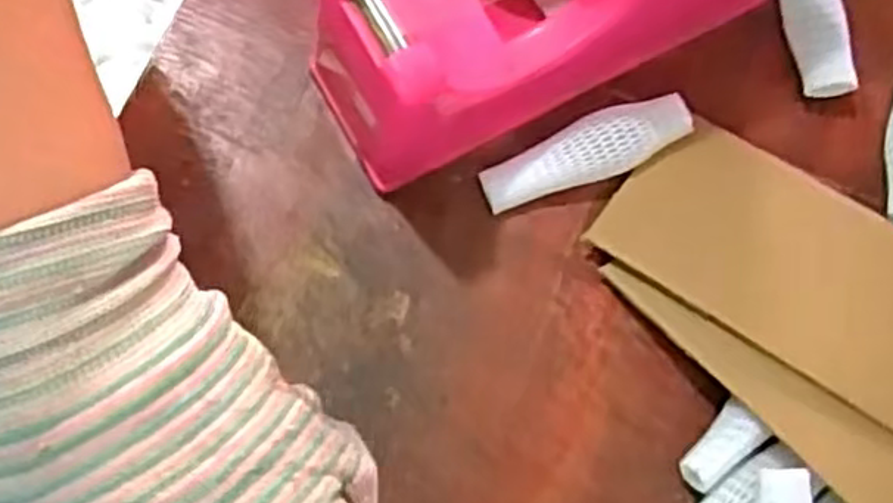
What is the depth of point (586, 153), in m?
0.388
